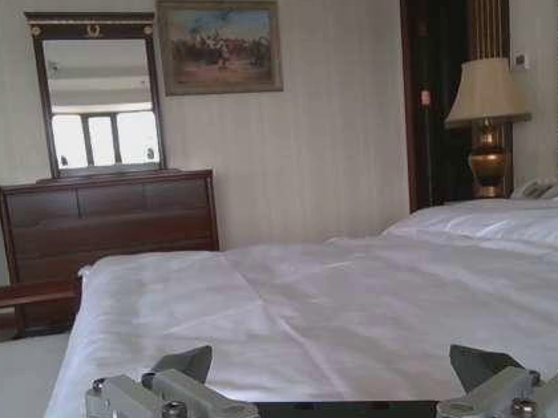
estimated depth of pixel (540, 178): 268 cm
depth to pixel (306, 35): 376 cm
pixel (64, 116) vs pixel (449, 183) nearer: Pixel (64, 116)
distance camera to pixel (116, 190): 301 cm
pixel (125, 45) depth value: 339 cm
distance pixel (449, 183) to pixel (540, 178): 123 cm
